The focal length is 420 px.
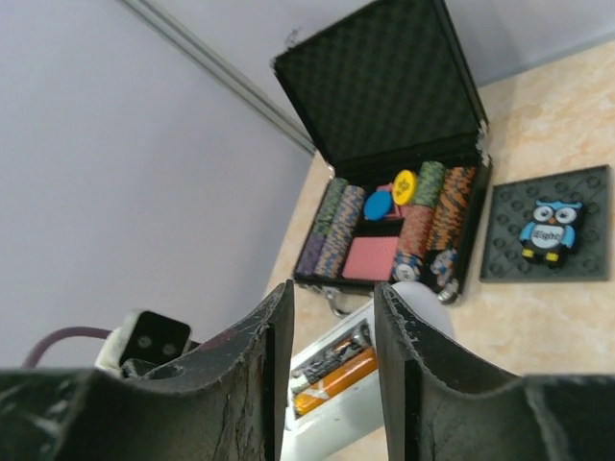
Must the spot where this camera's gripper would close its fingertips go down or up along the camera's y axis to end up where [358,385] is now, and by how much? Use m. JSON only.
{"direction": "down", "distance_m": 0.036}

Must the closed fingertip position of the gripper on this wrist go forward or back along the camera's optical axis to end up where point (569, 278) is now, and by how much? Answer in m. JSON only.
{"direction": "forward", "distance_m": 0.232}

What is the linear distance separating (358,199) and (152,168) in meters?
0.356

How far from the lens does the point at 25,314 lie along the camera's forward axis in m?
0.598

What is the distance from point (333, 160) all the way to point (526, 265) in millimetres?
390

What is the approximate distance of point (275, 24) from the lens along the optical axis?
27.26 inches

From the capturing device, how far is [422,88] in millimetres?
532

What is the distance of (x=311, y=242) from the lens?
0.671m

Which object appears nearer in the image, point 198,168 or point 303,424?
point 303,424

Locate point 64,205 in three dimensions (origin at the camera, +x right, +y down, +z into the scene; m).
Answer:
(-0.354, -0.037, 0.641)

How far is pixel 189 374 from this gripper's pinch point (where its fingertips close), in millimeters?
82

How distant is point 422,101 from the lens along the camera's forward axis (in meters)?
0.544

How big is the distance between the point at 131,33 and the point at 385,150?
0.475 m

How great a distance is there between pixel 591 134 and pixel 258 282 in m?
0.616

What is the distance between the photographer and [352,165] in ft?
2.289

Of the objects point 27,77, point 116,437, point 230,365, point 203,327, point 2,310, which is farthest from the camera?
point 203,327

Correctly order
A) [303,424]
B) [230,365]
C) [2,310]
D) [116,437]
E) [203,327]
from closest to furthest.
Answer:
[116,437] → [230,365] → [303,424] → [2,310] → [203,327]

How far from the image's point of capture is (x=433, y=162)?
0.549 metres

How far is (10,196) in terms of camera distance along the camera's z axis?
60.0cm

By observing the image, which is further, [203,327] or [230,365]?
[203,327]

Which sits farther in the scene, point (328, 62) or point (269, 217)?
point (269, 217)

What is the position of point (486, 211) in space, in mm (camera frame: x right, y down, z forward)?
(221, -23, 494)

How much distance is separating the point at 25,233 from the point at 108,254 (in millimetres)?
108

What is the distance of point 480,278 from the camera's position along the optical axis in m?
0.455

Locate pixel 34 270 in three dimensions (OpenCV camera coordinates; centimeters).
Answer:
(-37.8, 5.6, 60.9)

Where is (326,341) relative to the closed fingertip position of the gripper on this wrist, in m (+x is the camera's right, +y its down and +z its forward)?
(-0.002, 0.024, 0.023)

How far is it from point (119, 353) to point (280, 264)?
51.5 centimetres
